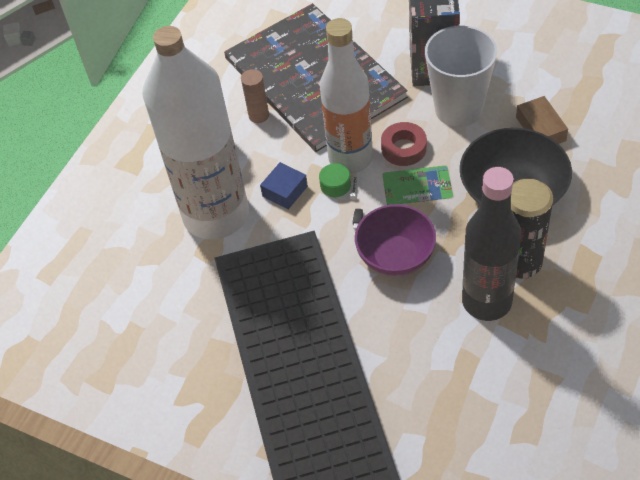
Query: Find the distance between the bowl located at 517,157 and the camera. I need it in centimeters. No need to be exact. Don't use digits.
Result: One hundred thirty-five centimetres
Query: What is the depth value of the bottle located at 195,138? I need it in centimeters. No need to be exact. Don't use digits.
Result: One hundred sixteen centimetres
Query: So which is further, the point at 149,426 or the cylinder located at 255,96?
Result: The cylinder located at 255,96
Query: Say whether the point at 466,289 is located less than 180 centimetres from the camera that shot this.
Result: Yes
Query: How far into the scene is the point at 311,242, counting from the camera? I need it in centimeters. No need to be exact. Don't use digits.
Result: One hundred twenty-nine centimetres
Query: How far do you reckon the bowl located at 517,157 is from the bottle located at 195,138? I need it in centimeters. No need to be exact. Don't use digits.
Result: Forty-four centimetres
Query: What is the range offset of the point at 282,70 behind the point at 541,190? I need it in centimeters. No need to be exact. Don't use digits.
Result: Thirty-one centimetres
